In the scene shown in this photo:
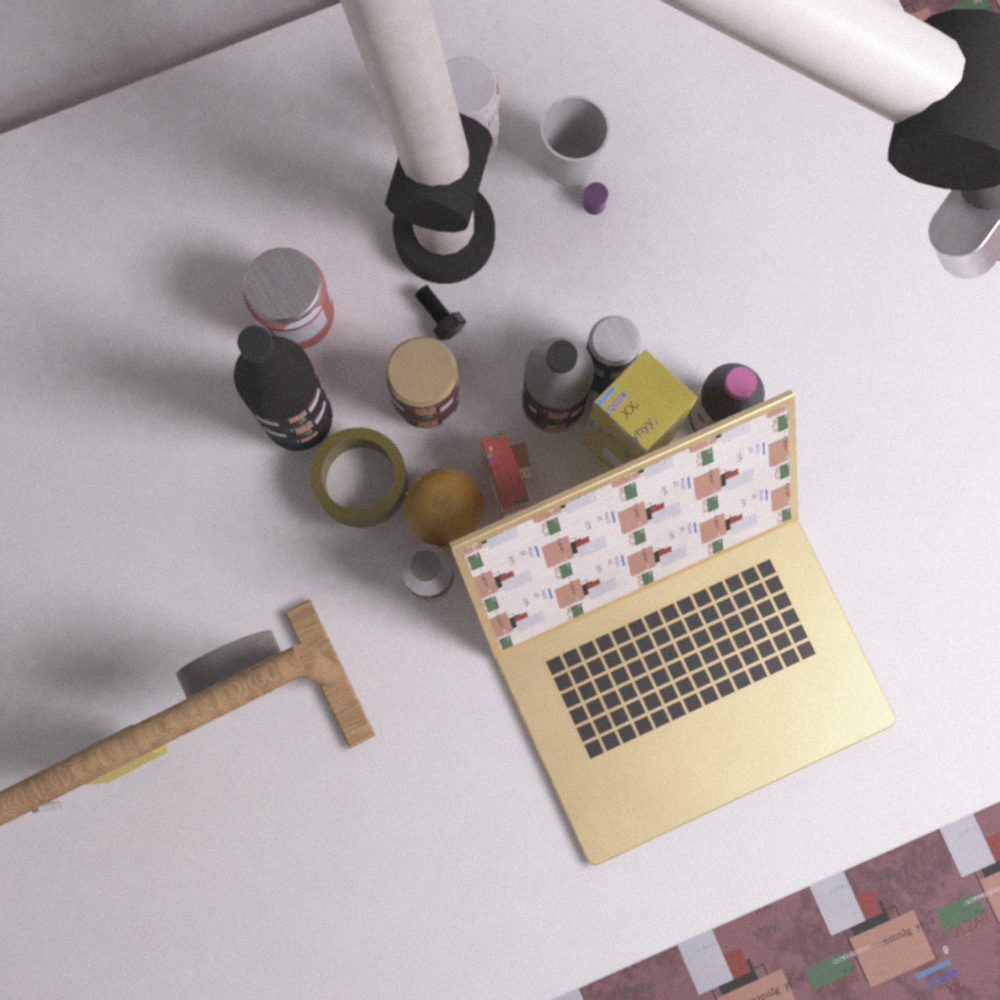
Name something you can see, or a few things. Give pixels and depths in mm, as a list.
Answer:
- box [637,413]: 1395 mm
- cylinder [595,198]: 1606 mm

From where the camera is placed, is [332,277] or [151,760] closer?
[151,760]

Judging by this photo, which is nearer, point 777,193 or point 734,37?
point 734,37

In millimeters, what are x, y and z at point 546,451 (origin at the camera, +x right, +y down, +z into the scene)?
(50, -53, 1590)

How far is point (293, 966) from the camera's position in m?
1.500

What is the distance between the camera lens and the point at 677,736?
1.529m

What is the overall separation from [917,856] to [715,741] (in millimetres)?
756

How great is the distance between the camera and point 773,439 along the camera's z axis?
143.2cm

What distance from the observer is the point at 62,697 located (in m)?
1.543

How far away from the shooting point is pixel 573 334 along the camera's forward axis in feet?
5.289

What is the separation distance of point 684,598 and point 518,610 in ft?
0.618

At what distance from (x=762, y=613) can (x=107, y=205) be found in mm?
848

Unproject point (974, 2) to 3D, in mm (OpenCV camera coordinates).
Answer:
(760, -797, 2347)

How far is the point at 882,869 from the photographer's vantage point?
6.962 feet

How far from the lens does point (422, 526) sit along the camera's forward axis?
1510 millimetres

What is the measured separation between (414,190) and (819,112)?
1.750 ft

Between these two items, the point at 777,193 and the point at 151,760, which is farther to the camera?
the point at 777,193

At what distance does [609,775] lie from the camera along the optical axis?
152.2 cm
